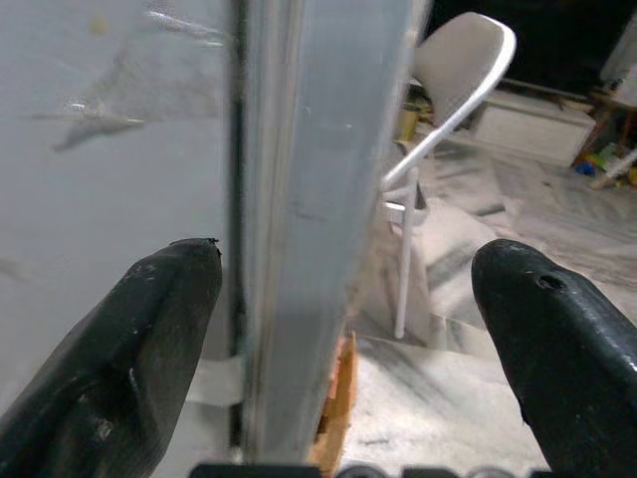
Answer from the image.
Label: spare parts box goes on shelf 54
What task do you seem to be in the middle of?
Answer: Possibly opening or closing a door
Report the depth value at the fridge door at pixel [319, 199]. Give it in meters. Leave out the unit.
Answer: 0.107
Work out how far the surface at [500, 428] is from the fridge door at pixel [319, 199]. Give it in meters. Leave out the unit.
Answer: 0.973
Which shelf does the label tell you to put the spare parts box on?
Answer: It should go on shelf 54.
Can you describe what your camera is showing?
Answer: Two black gripper fingers frame the edge of a pale grey door or panel, with a white chair and a marble-like floor behind it.
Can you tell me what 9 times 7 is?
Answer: 63
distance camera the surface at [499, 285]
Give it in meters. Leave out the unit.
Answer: 0.089
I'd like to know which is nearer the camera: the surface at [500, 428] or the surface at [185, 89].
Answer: surface at [185, 89]
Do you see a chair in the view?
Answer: Yes, there is a white chair in the background.
